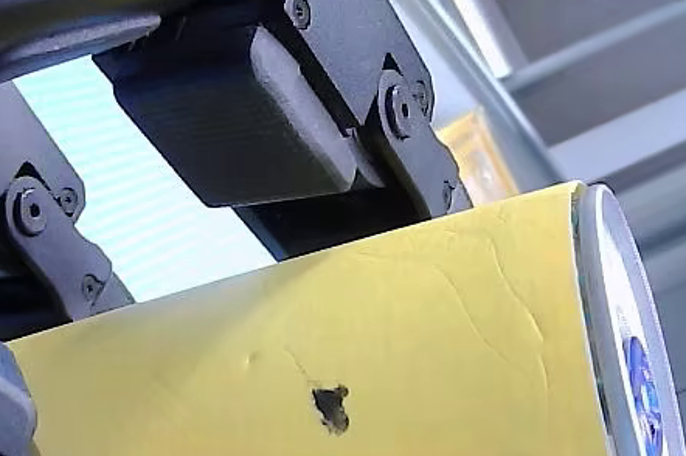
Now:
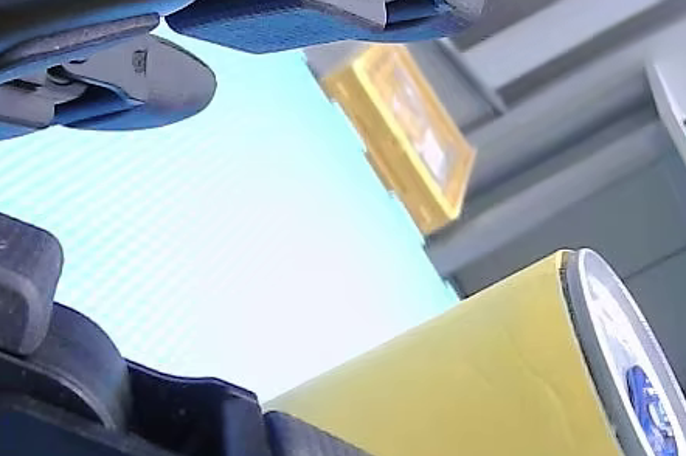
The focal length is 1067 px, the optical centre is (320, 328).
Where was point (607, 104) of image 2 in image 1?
[684, 211]
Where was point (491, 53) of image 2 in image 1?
[574, 153]
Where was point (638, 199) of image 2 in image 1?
out of view
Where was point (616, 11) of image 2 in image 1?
out of view
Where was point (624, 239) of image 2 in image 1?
out of view
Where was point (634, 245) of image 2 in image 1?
out of view
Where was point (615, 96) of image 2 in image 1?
out of view
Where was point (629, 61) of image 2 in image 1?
out of view
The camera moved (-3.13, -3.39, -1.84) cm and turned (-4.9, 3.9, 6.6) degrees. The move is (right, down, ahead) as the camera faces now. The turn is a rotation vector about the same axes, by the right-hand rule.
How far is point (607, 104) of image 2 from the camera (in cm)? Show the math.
Match in image 1: (684, 211)
Lens distortion: too large to triangulate
Estimated depth: about 230.6 cm
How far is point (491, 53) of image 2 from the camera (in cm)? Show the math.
Match in image 1: (574, 153)
Lens distortion: too large to triangulate
Estimated depth: about 268.8 cm
